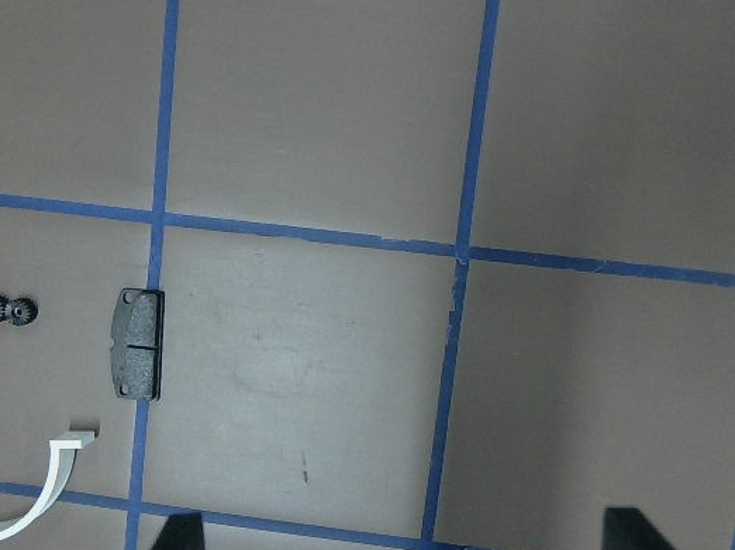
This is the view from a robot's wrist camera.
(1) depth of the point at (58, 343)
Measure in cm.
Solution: ~52.3cm.
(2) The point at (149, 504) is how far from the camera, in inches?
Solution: ~20.9in.
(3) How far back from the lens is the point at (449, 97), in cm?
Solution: ~49.6cm.
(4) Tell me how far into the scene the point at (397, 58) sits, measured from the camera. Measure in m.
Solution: ~0.495m.
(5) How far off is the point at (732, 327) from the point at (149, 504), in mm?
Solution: ~482mm.
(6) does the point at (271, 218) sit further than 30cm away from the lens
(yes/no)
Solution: Yes.
